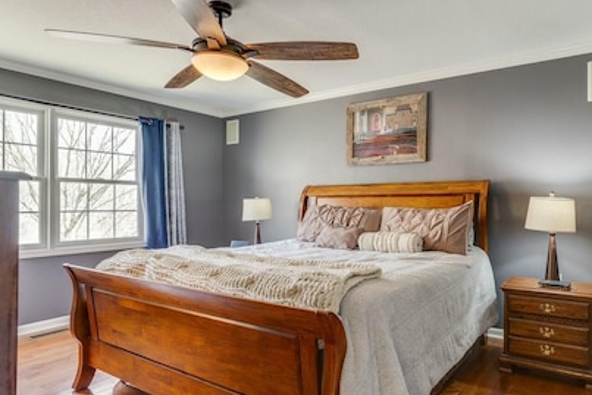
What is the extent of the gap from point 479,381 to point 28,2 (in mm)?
3792

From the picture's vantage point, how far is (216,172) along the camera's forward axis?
5.59m

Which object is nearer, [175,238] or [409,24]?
[409,24]

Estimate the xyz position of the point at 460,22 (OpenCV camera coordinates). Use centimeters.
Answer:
(116, -122, 266)

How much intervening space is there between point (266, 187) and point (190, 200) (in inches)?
38.8

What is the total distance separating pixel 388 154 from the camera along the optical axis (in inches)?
156

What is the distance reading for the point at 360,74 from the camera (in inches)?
150

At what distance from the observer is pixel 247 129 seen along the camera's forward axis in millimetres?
5361

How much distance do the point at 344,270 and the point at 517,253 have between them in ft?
6.91

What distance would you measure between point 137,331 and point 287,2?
2119 mm

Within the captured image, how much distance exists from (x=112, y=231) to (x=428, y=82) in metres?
3.75

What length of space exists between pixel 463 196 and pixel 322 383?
237cm

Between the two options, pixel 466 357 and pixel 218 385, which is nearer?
pixel 218 385

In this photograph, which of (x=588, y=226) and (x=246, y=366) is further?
(x=588, y=226)

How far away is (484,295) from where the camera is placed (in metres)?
2.78

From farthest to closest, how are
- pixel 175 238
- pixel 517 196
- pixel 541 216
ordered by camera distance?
1. pixel 175 238
2. pixel 517 196
3. pixel 541 216

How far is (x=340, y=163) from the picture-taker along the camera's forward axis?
14.4 ft

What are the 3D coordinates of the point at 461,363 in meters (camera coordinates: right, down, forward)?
(1.21, 1.21, 2.70)

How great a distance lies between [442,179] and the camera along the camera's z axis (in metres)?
3.58

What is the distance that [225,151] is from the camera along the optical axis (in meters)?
5.63

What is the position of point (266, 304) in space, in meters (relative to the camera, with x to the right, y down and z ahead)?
(-0.11, 0.43, 1.60)

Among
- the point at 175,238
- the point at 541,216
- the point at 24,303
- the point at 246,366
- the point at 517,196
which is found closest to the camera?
the point at 246,366

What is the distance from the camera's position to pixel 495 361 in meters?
2.75
